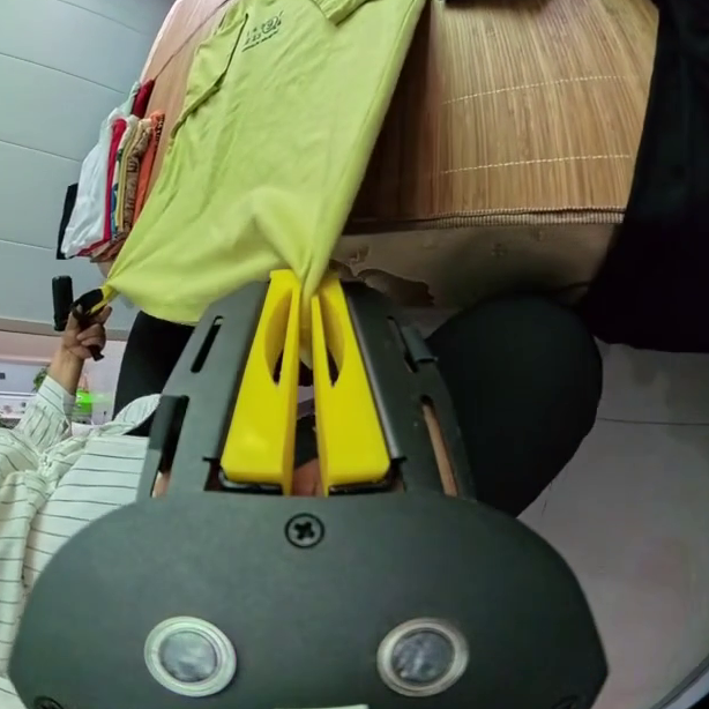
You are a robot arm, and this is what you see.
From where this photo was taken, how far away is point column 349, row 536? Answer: 0.051 m.
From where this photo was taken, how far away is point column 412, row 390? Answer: 0.080 m.
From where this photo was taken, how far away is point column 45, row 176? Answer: 0.972 m.
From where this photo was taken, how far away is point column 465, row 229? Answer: 0.199 m.
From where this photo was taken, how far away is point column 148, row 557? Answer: 0.043 m.
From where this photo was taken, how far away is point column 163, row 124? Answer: 0.564 m.
